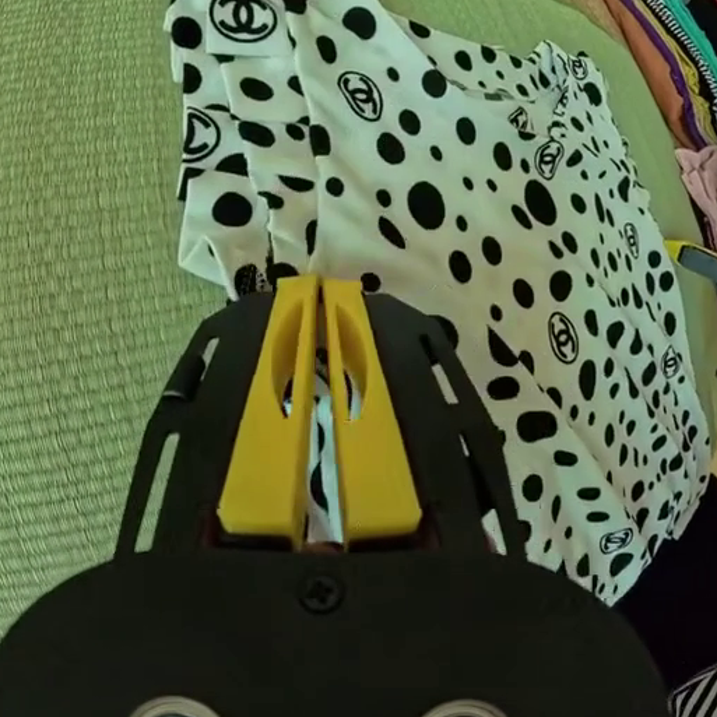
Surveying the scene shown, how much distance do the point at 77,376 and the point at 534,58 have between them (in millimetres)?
468

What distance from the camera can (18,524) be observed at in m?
0.133

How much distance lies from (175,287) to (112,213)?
0.049 meters

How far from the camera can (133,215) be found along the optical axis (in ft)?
0.532

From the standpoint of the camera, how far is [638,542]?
31.6 centimetres

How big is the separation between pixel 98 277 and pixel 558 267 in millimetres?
311

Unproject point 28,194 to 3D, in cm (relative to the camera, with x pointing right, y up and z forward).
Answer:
(-15.9, 7.4, 13.6)

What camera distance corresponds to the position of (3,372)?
13.4cm

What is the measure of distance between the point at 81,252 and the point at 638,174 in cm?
60.6

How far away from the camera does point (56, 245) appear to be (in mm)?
145

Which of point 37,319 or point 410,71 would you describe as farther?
point 410,71

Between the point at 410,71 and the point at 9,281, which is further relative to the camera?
the point at 410,71

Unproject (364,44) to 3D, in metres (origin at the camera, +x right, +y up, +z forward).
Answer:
(0.008, 0.203, 0.204)

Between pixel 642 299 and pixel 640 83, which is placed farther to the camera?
pixel 640 83

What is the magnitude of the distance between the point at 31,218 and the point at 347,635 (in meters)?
0.205

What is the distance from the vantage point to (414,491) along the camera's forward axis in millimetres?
73

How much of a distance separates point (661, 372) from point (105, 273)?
0.517 meters

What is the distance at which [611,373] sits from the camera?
1.045ft

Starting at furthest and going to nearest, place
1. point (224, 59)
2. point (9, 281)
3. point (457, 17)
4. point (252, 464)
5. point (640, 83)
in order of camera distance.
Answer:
point (640, 83), point (457, 17), point (224, 59), point (9, 281), point (252, 464)

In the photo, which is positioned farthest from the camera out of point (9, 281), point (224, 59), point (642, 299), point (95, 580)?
point (642, 299)

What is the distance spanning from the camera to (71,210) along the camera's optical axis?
5.81 inches

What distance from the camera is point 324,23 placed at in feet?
0.624

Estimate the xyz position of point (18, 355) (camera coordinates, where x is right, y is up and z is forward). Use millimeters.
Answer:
(-153, -4, 138)
